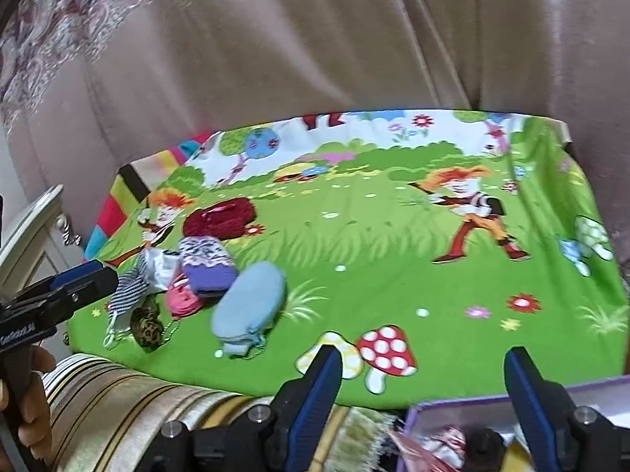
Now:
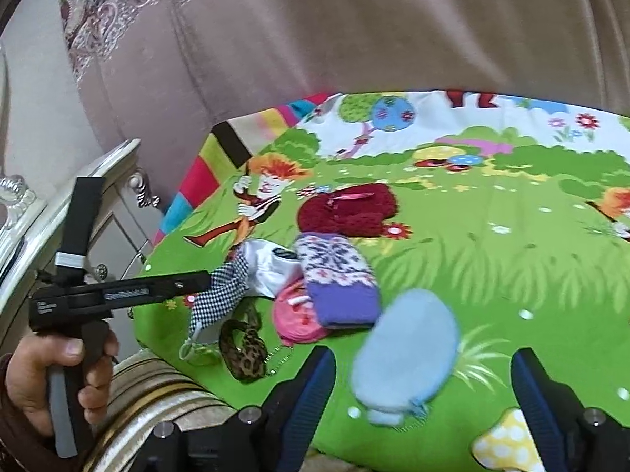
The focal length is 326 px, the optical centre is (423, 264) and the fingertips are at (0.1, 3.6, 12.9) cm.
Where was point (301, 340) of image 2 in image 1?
[185, 312]
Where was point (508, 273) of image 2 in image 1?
[331, 243]
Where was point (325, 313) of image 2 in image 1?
[194, 285]
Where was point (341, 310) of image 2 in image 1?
[206, 282]
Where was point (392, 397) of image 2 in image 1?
[235, 329]
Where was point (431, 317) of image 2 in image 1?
[265, 276]
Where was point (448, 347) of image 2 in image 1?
[274, 292]
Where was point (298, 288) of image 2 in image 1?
[182, 276]
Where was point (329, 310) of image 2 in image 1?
[197, 283]
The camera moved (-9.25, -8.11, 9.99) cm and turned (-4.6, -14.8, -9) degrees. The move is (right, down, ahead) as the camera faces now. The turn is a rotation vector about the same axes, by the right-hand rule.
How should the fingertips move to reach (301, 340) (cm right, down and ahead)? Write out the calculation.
Match in image 1: (185, 312)
Lens distortion: significant, but it mostly cancels in the depth
With the camera's turn undone = (185, 312) rotated by (4.6, 14.8, 9) degrees = (294, 254)
Disparity in y = 254 - 340 = -86 px
Pixels from centre = 254 - 264 = -10 px
Depth = (focal length × move down - pixels from centre × move ahead) / disparity = (326 × (-8.11) - (-10) × 9.99) / (-86) = (-2643.86 - (-99.9)) / (-86) = -2543.96 / (-86) = 29.6 cm
Right of the camera ≈ -11.8 cm
Down from the camera ≈ 7.3 cm
From the fingertips = (right, down, depth) - fingertips = (-11.8, 7.3, 29.6) - (0.1, 3.6, 12.9) = (-11.9, 3.7, 16.7) cm
Between the fingers? no
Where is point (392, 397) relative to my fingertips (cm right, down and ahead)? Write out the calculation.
Match in image 1: (235, 329)
Lens distortion: significant, but it mostly cancels in the depth
With the camera's turn undone = (235, 329) rotated by (4.6, 14.8, 9) degrees = (331, 276)
Disparity in y = 276 - 397 = -121 px
Pixels from centre = 276 - 264 = 12 px
Depth = (focal length × move down - pixels from centre × move ahead) / disparity = (326 × (-8.11) - 12 × 9.99) / (-121) = (-2643.86 - 119.88) / (-121) = -2763.74 / (-121) = 22.8 cm
Right of the camera ≈ -2.3 cm
Down from the camera ≈ 9.9 cm
From the fingertips = (right, down, depth) - fingertips = (-2.3, 9.9, 22.8) - (0.1, 3.6, 12.9) = (-2.4, 6.3, 9.9) cm
Between the fingers? no
